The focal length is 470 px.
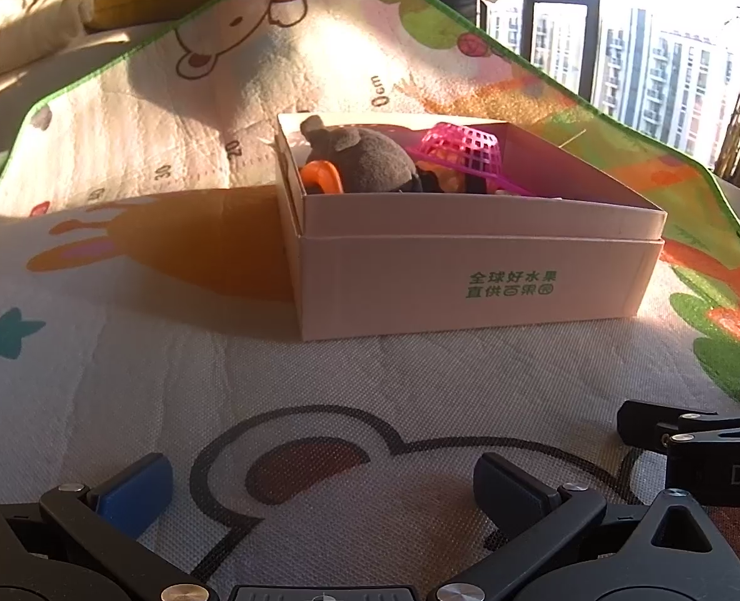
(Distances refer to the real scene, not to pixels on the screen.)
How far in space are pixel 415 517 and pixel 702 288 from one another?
30.7 centimetres

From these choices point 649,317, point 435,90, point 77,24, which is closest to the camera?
point 649,317

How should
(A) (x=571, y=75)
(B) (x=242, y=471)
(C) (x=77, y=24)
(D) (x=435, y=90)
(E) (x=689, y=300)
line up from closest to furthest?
(B) (x=242, y=471), (E) (x=689, y=300), (D) (x=435, y=90), (C) (x=77, y=24), (A) (x=571, y=75)

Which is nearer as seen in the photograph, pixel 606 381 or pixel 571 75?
pixel 606 381

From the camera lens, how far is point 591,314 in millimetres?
238

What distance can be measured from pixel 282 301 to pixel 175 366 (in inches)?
2.66

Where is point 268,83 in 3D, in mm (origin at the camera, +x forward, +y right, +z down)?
(563, -127, -291)

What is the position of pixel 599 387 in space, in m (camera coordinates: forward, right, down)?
(0.197, 0.108, 0.038)

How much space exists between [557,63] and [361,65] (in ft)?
9.38

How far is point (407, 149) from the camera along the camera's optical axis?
0.33m

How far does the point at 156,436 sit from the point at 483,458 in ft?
0.38

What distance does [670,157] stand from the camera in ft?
1.58

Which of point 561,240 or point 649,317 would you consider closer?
point 561,240

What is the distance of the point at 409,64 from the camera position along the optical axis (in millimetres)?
560

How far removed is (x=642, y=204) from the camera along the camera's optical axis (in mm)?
232

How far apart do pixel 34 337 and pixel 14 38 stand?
1099 millimetres

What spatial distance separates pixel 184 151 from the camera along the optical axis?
0.58 m

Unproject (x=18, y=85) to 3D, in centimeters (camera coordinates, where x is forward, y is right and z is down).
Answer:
(83.7, -85.5, -57.6)

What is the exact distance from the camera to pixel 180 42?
1.944ft

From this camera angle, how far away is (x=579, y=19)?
92.25 inches

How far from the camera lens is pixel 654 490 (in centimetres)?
14.7

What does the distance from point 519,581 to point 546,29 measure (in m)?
3.50

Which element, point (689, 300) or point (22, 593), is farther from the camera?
point (689, 300)
